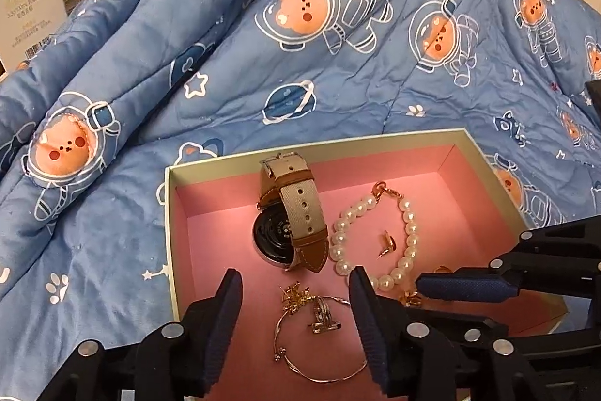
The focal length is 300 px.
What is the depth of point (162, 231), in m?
0.169
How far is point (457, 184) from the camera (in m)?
0.205
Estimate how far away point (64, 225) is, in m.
0.155
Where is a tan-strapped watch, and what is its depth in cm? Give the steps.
Location: (285, 176)
Edges: (276, 156), (305, 266)
Span in pixels = √((305 − 276)² + (266 − 156)²) = 114 px
Real span ≈ 5.4 cm
Depth = focal length × real span ÷ span in pixels = 300 × 5.4 ÷ 114 = 14.2 cm
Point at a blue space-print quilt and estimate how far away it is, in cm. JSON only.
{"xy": [287, 8], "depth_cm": 19.3}
